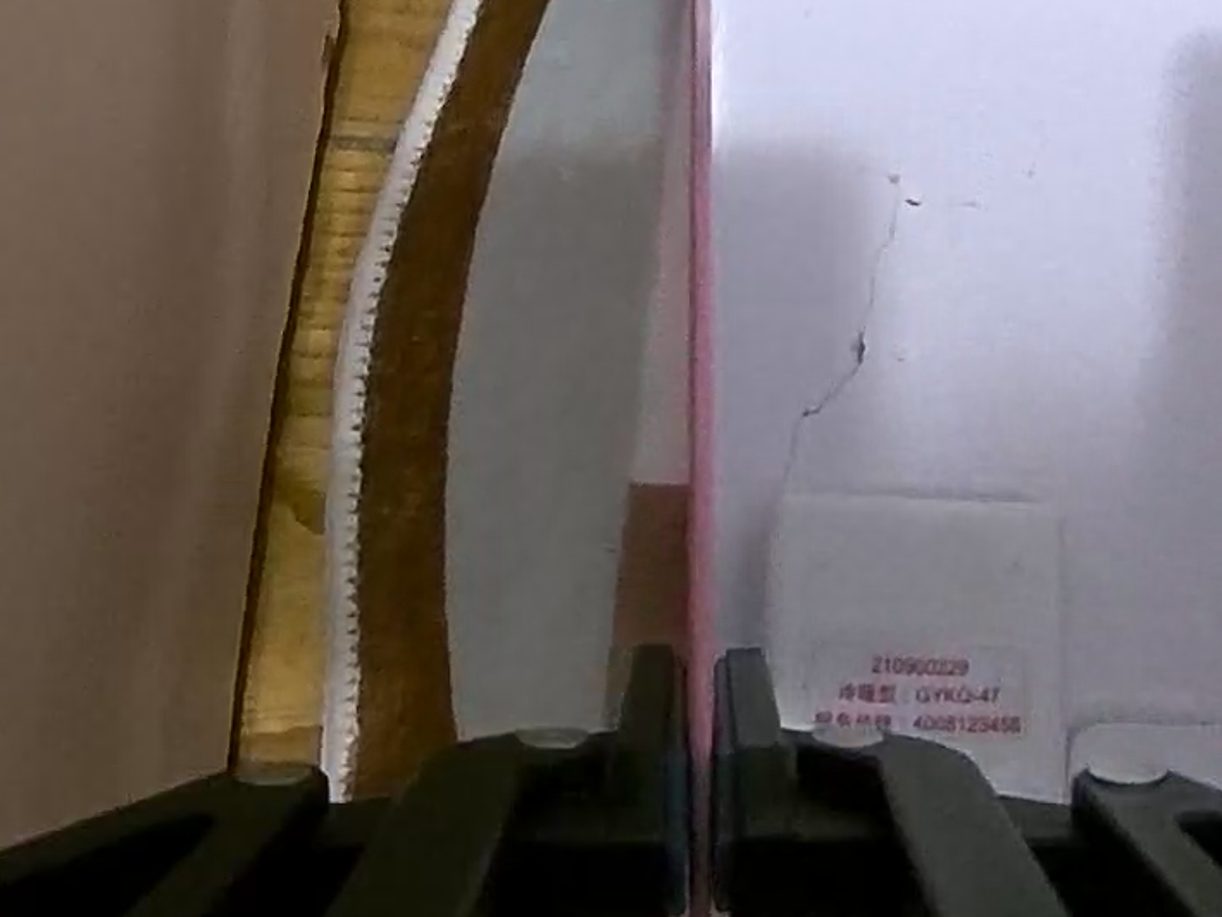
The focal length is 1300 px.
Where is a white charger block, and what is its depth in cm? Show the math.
Pixel: (914, 617)
Edges: (768, 640), (1061, 650)
Apparent span = √((1061 - 768)² + (650 - 640)²) = 293 px
Physical span ≈ 5.3 cm
Distance from the camera = focal length · physical span / apparent span = 1300 · 5.3 / 293 = 23.5 cm
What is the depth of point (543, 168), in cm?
27.0
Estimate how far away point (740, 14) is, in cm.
27.8
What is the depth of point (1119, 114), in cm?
27.2
